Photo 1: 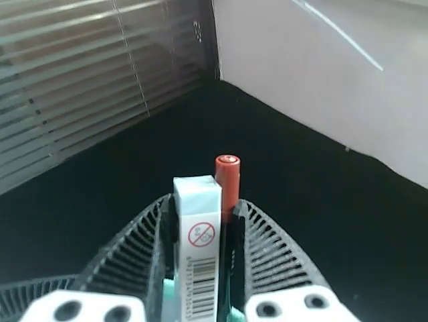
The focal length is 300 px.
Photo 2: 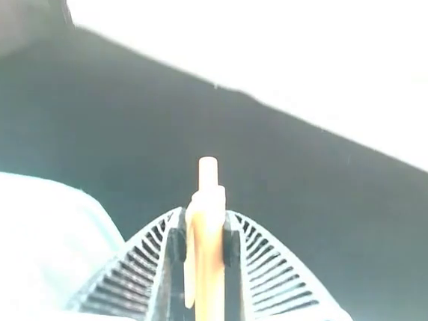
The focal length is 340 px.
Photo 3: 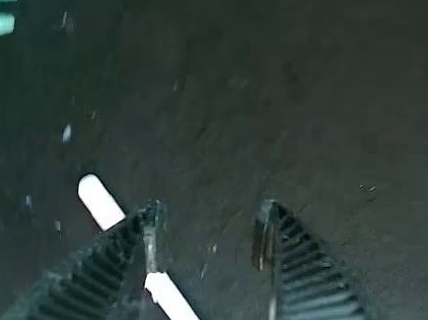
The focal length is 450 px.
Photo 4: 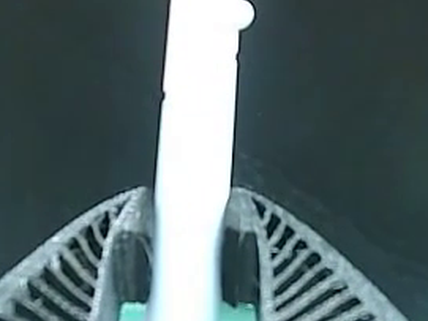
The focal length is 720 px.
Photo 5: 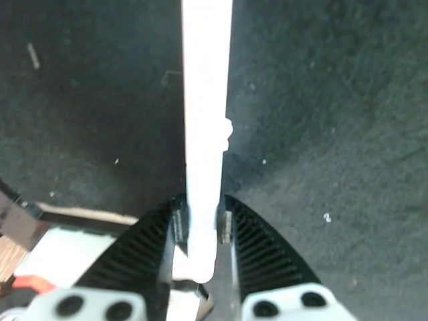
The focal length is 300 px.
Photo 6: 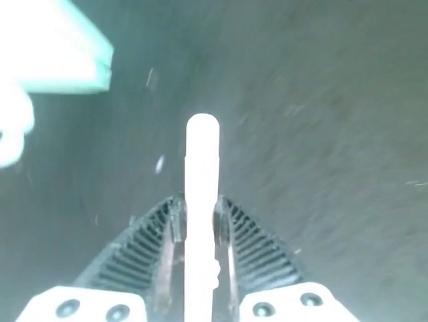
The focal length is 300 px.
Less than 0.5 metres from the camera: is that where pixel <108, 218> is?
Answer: Yes.
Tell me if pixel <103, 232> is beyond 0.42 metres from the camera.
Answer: No.
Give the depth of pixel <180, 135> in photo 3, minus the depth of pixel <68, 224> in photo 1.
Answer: -0.224 metres.
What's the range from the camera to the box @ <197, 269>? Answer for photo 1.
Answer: 0.118 metres.
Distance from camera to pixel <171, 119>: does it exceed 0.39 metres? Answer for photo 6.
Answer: No.
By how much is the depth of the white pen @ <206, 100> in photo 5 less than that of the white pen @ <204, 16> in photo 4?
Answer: 0.045 metres.
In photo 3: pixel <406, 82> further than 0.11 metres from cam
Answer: Yes.
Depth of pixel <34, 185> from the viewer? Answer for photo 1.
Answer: 0.551 metres.
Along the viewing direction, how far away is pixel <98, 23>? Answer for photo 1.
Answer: 0.484 metres.
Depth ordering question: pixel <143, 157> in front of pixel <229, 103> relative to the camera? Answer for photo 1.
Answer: Yes.
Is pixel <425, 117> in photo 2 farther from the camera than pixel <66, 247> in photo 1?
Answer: No.
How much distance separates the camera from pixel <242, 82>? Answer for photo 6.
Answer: 0.214 metres.
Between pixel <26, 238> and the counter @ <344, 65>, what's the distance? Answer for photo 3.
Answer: 0.205 metres.
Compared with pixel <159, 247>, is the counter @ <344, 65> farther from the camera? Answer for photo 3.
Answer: Yes.
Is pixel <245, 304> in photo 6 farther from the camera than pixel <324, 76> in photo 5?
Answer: No.
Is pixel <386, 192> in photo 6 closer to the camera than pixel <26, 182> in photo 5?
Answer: No.
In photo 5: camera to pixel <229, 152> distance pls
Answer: 0.137 metres.
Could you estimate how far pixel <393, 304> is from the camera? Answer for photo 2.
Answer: 0.339 metres.
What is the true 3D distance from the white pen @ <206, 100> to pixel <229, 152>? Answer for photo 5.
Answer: 0.042 metres.
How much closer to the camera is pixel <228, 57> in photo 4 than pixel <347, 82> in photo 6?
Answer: 0.072 metres.
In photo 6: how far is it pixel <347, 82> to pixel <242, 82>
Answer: 0.076 metres.
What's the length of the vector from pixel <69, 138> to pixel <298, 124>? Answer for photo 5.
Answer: 0.108 metres.
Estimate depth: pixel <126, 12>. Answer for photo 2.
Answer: 0.534 metres.
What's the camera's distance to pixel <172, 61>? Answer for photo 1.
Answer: 0.596 metres.
